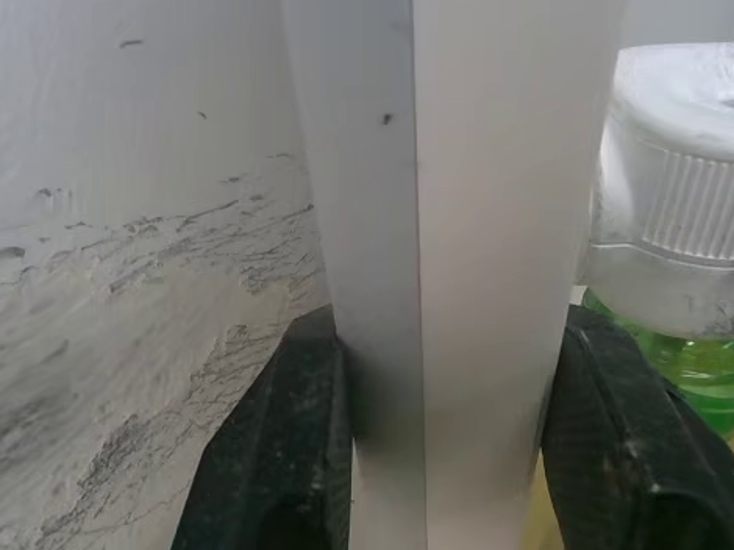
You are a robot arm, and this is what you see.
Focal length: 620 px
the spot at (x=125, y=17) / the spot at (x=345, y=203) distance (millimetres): 51
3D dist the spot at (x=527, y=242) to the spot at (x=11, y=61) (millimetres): 68
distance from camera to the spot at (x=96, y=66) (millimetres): 88
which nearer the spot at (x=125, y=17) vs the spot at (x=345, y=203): spot at (x=345, y=203)
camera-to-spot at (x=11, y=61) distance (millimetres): 79
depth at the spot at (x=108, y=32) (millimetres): 88
